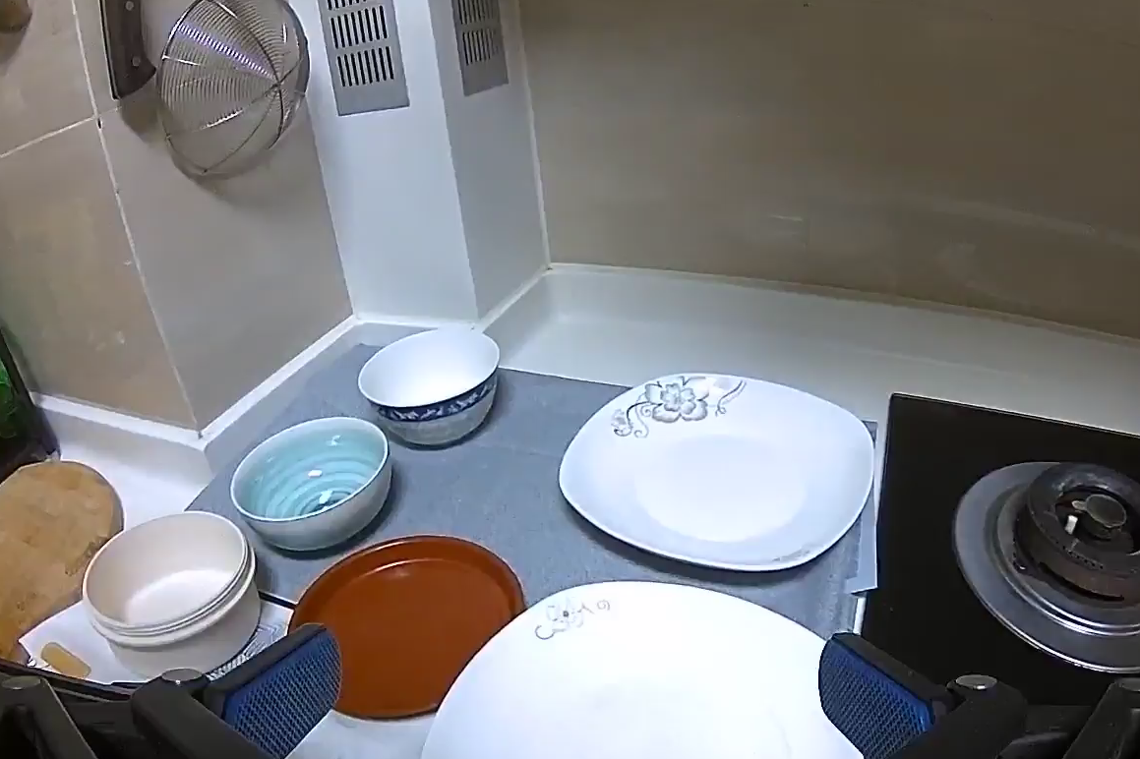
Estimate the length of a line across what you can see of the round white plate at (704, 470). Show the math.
Real size ~ 20.6 cm
Edges: (577, 436), (864, 504)
Size in pixels = sqrt((864 - 577)**2 + (504 - 436)**2) = 295 px
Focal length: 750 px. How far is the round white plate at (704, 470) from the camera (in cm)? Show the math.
Distance from the camera = focal length * real size / size in pixels = 750 * 20.6 / 295 = 52.4 cm
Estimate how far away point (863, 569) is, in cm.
42.7
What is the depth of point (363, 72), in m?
0.55
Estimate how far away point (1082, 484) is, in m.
0.42
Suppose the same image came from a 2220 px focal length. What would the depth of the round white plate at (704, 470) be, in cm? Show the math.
Distance from the camera = focal length * real size / size in pixels = 2220 * 20.6 / 295 = 155.0 cm
